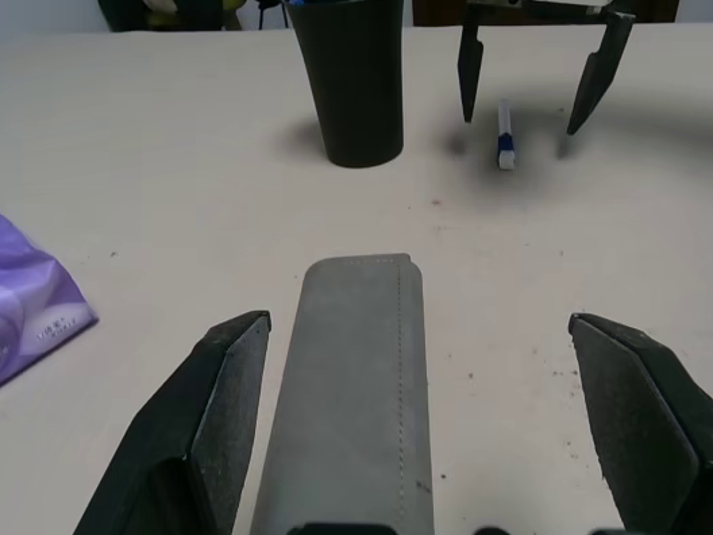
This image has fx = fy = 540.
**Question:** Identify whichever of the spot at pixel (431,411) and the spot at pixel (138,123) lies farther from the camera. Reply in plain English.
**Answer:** Probably the spot at pixel (138,123).

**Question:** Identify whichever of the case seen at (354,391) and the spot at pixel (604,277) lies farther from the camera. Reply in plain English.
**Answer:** Probably the spot at pixel (604,277).

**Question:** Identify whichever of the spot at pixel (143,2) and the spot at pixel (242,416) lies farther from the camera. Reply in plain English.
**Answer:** Probably the spot at pixel (143,2).

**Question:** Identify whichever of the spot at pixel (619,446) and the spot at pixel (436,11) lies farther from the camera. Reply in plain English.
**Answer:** Probably the spot at pixel (436,11).

